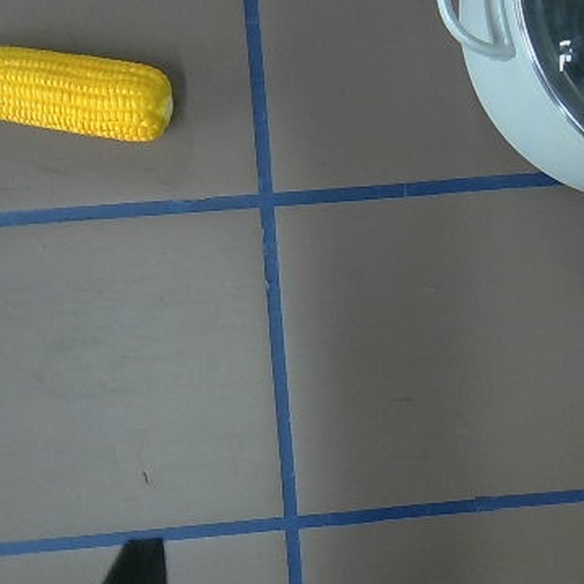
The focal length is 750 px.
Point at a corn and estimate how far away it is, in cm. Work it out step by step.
Pixel: (86, 94)
Edges: (23, 121), (34, 51)
Size in the image = √((34 − 23)² + (121 − 51)²) = 71 px
Real size ≈ 4.5 cm
Distance from the camera = focal length × real size ÷ size in the image = 750 × 4.5 ÷ 71 = 47.5 cm
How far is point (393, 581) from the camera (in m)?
0.564
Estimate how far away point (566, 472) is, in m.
0.561
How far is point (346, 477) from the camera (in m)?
0.552
